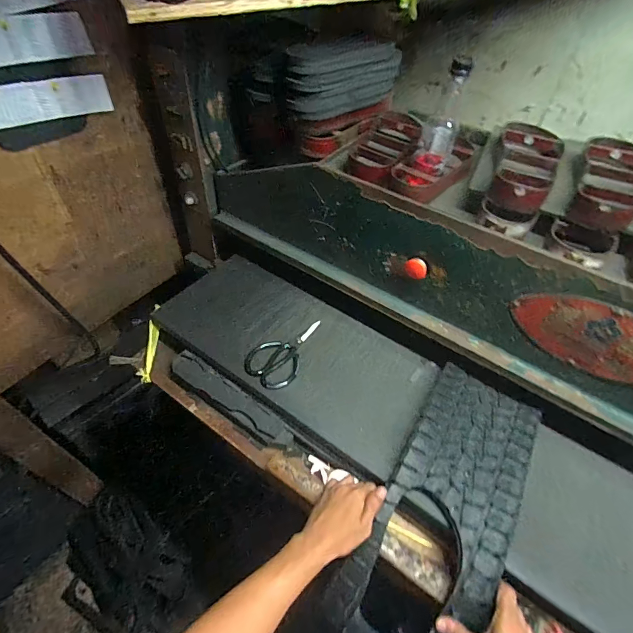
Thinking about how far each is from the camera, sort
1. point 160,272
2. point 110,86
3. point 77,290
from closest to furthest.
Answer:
1. point 110,86
2. point 77,290
3. point 160,272

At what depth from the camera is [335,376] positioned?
28.31 inches

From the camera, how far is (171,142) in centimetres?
79.5

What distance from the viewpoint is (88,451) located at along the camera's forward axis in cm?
124.1

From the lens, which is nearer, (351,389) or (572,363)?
(572,363)

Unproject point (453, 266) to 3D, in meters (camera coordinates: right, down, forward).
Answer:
(0.234, -0.086, 0.614)

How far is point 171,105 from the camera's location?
71.3 centimetres

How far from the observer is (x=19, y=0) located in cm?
55.7

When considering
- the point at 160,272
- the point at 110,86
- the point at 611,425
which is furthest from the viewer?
the point at 160,272

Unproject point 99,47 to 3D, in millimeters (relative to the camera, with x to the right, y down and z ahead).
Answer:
(-395, -490, 653)

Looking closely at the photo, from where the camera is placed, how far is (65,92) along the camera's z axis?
65.2 cm

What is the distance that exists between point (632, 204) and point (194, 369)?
767 millimetres

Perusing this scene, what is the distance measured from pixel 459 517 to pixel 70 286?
0.93 m

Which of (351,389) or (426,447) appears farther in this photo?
(351,389)

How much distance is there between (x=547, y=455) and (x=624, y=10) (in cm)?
134.1

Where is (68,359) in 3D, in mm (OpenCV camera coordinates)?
(-793, 137, 1152)

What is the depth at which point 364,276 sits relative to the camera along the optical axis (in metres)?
0.74

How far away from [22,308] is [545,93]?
1.79 m

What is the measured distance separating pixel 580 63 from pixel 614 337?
1.22 metres

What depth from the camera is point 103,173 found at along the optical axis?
2.624 feet

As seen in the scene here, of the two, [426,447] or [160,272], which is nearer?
[426,447]

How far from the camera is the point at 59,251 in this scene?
79.8 centimetres

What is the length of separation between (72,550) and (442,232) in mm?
1523
